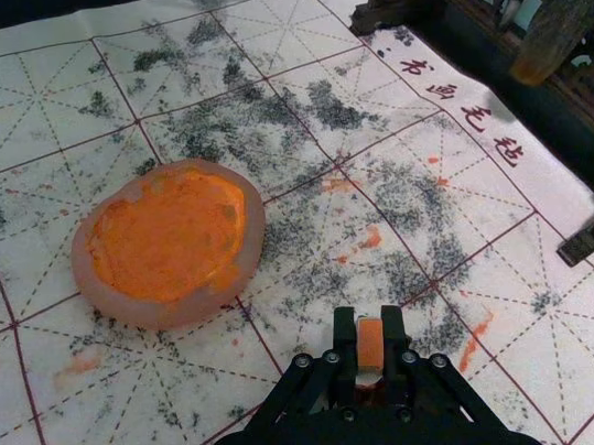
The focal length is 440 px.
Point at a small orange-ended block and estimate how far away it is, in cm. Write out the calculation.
Position in the image: (369, 328)
Endpoints: (370, 317), (370, 372)
Apparent size = 372 − 317 = 55 px
Physical size ≈ 1.7 cm
Depth = focal length × physical size ÷ apparent size = 440 × 1.7 ÷ 55 = 13.6 cm
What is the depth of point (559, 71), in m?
0.288
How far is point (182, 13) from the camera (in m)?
0.372
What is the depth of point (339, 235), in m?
0.263
